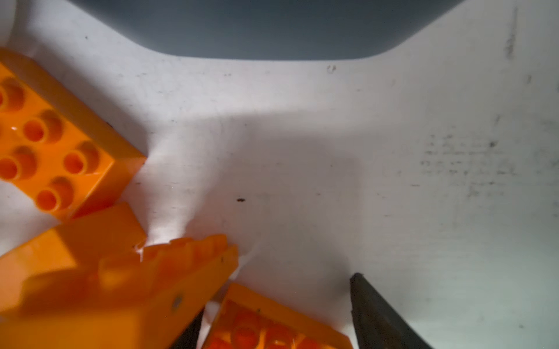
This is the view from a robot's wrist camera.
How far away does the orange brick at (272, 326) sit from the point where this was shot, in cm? 8.9
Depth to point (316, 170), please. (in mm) 93
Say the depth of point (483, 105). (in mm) 92
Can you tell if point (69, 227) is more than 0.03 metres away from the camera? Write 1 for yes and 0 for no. 1
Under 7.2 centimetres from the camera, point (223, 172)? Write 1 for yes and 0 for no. 0
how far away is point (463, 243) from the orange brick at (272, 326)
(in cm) 10.1
